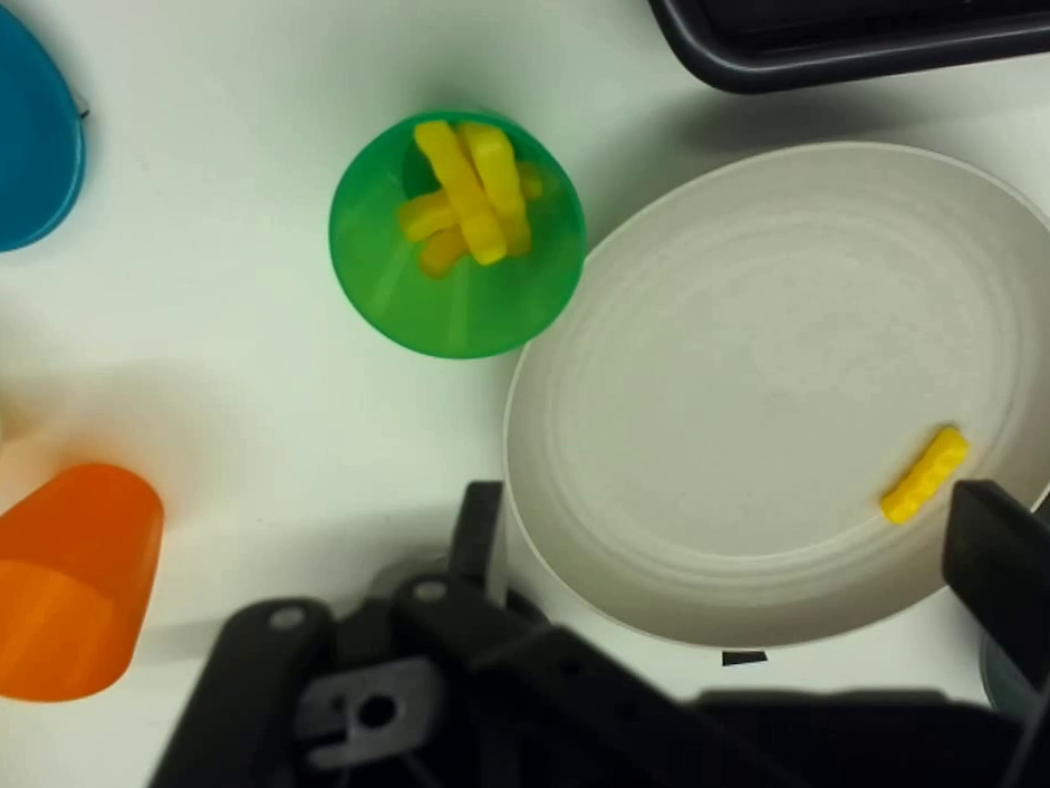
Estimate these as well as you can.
Question: What's the distance from my viewpoint to the round pale plate (inches)?
Answer: The depth is 14.1 in.

Question: how wide is the green cup, more than 6 in?
Answer: no

